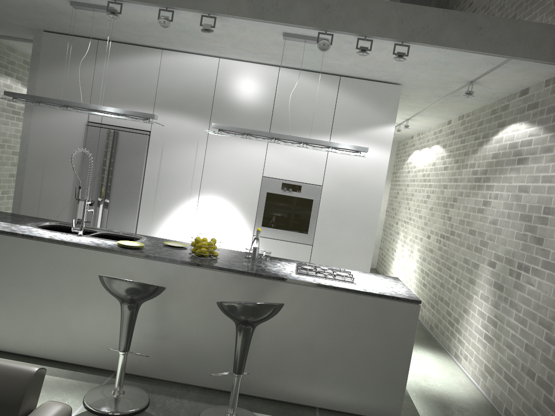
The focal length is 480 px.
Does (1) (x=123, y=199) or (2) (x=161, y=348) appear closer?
(2) (x=161, y=348)

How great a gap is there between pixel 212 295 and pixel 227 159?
2223mm

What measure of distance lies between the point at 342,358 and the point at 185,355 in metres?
1.23

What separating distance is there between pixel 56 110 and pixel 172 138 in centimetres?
141

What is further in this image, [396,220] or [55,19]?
[396,220]

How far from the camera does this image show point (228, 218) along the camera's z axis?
5.61m

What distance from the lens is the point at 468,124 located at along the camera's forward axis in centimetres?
633

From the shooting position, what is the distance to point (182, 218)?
563 centimetres

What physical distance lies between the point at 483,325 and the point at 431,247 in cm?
231

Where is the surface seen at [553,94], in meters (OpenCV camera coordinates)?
(2.41, -0.99, 4.19)

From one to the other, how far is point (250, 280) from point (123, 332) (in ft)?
3.22

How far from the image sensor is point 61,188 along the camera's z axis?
5.69 meters

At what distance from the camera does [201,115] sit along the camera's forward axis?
556 centimetres

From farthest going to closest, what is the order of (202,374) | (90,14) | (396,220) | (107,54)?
(396,220), (107,54), (90,14), (202,374)

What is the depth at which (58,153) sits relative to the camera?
5.67 metres

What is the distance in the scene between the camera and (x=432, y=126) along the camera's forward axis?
8.11 metres

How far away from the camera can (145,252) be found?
383 cm

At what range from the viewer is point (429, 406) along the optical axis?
13.5 feet

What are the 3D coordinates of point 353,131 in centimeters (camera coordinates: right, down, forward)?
(87, -87, 548)

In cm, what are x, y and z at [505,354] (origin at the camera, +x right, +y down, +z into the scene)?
(204, 131, 429)

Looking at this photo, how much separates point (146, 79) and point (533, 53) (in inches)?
156

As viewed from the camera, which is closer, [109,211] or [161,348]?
[161,348]

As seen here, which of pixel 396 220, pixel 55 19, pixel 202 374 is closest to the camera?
pixel 202 374
